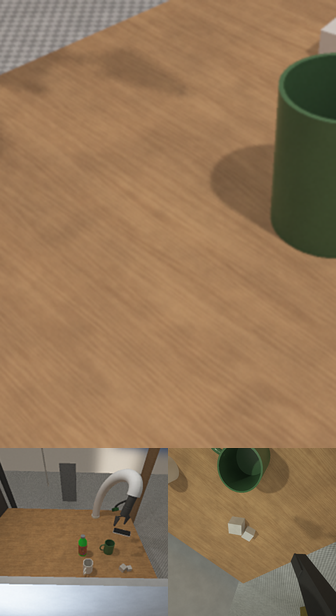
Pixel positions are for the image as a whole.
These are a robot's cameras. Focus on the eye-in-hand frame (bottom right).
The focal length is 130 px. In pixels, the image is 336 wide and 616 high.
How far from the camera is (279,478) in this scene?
0.311 meters

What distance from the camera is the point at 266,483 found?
323 mm

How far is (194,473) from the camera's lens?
0.344 metres

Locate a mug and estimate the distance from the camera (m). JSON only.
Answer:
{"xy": [242, 466], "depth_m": 0.306}

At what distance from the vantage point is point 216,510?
404 mm

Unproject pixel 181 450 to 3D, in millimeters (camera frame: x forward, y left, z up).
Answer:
(315, 175, 201)

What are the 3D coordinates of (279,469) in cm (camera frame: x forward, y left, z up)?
(29.9, -6.0, 13.8)

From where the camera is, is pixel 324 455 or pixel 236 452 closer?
pixel 324 455

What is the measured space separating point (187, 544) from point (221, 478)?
1.360 ft

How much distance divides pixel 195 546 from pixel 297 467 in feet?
1.517

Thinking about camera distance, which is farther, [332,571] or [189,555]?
[332,571]

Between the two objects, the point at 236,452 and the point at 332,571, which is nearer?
the point at 236,452

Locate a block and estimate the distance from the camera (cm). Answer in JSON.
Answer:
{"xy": [236, 525], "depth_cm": 37.4}

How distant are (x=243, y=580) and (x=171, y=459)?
1.758 feet

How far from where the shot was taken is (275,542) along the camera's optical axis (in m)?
0.433

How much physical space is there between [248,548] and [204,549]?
0.199m

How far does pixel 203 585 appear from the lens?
58.1 cm

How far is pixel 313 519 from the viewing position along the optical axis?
357mm

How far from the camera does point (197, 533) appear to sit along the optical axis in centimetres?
49.1
